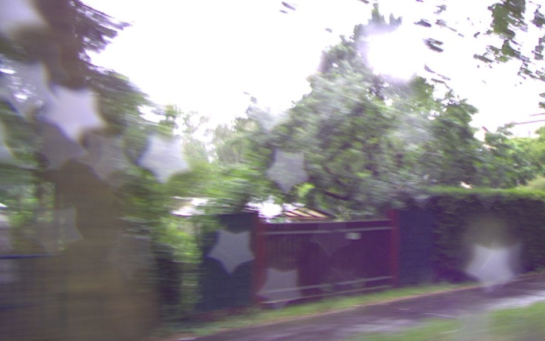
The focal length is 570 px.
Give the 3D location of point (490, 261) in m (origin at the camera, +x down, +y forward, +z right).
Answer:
(2.47, 15.37, 6.10)

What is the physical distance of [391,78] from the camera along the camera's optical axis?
39.7m

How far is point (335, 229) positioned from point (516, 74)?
5.09 m

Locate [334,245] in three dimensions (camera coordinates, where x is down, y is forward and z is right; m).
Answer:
(1.64, 12.96, 1.43)

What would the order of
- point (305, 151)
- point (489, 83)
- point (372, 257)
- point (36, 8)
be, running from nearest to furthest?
point (36, 8)
point (489, 83)
point (372, 257)
point (305, 151)

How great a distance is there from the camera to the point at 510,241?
15944mm

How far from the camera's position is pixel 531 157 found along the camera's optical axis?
32.0m

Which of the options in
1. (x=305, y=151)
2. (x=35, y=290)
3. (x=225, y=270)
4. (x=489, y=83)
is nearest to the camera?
(x=489, y=83)

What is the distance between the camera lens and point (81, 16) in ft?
12.8

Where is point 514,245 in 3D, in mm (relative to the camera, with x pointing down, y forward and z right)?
(2114, 15973, 7078)

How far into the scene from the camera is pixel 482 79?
663 centimetres

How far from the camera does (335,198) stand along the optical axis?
64.0 feet

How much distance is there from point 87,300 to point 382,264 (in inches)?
268

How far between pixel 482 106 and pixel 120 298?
1223 centimetres

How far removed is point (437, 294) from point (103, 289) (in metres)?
7.26

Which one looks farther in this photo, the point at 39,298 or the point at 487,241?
the point at 487,241

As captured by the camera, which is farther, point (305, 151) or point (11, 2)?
point (305, 151)

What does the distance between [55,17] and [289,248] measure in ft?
29.8

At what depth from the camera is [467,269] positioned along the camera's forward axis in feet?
49.0

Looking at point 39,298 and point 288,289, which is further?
point 288,289

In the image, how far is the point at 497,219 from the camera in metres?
15.4

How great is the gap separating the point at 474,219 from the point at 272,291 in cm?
632

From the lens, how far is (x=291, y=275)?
12.4 meters
